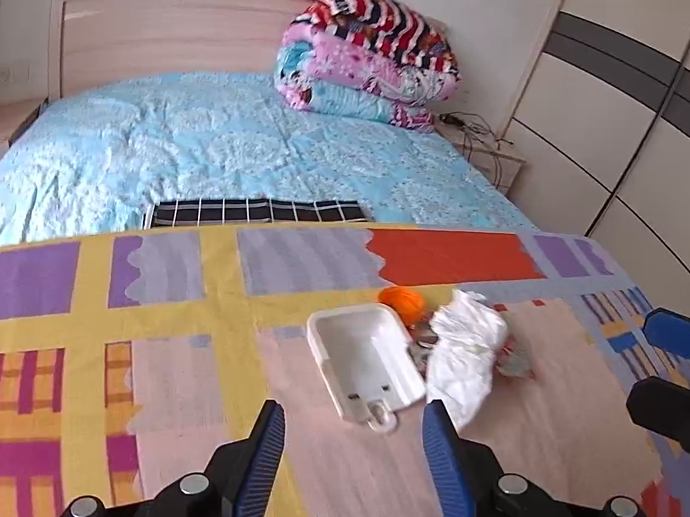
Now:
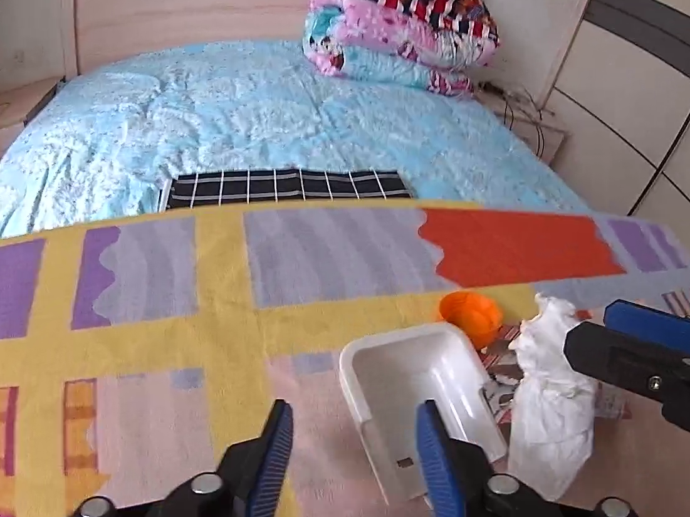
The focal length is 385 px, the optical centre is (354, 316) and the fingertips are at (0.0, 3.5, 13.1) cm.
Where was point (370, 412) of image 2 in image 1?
[329, 357]
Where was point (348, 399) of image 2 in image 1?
[314, 353]
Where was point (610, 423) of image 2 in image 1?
[517, 380]
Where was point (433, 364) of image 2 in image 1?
[373, 332]
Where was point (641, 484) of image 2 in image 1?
[553, 432]
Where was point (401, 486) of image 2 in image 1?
[351, 413]
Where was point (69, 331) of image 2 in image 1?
[106, 309]
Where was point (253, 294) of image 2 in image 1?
[245, 286]
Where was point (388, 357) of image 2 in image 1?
[340, 325]
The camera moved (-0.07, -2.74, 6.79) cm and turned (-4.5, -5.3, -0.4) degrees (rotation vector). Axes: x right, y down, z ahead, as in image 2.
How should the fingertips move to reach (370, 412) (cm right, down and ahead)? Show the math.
In image 1: (329, 357)
Lens distortion: small
With the camera's turn undone = (329, 357) rotated by (4.5, 5.3, 0.4) degrees = (365, 326)
Shift in y = 326 − 412 = -86 px
Pixels from centre = 326 − 316 = 10 px
Depth = (focal length × move down − pixels from centre × move ahead) / shift = (385 × (-2.74) − 10 × 6.79) / (-86) = (-1054.9 − 67.9) / (-86) = -1122.8 / (-86) = 13.1 cm
Right of the camera = (x − centre x) × depth / focal length = (370 − 354) × 13.1 / 385 = 0.5 cm
Down from the camera = (y − centre y) × depth / focal length = (412 − 316) × 13.1 / 385 = 3.3 cm
Offset = (right, down, depth) − fingertips = (0.5, 3.3, 13.1) − (0.0, 3.5, 13.1) = (0.5, -0.2, 0.0) cm
Would closing now pinch that exact spot? yes
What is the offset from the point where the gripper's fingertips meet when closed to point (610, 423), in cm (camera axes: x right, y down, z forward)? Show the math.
In image 1: (517, 380)
Lens distortion: too large to triangulate
Depth ≈ 16.7 cm
Right of the camera ≈ 13.7 cm
Down from the camera ≈ 5.7 cm
Offset = (right, down, depth) − fingertips = (13.7, 5.7, 16.7) − (0.0, 3.5, 13.1) = (13.7, 2.2, 3.6) cm
Would closing now pinch that exact spot? no
